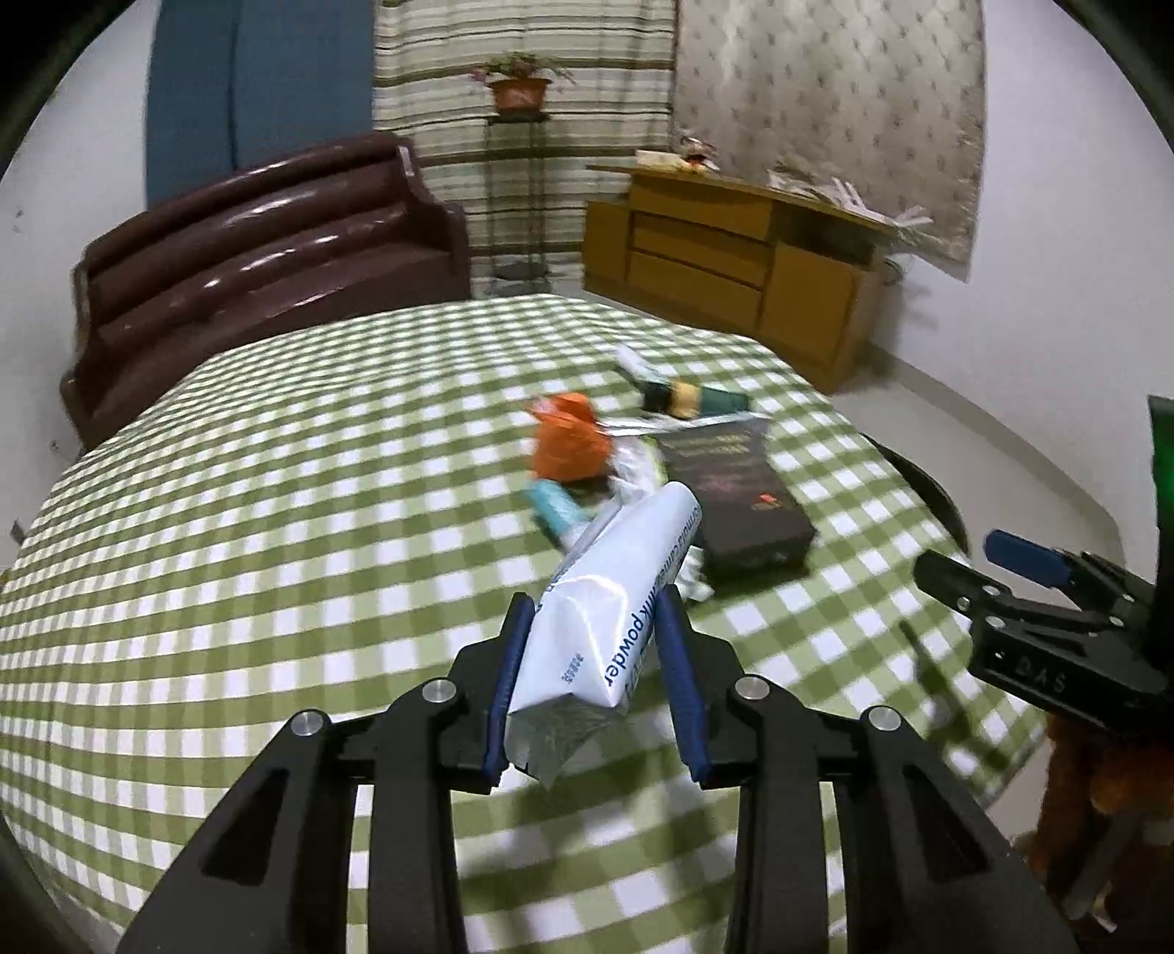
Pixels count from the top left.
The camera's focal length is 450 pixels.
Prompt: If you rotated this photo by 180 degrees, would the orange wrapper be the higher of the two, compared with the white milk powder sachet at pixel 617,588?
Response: No

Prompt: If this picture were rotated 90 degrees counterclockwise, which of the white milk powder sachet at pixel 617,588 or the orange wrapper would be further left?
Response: The orange wrapper

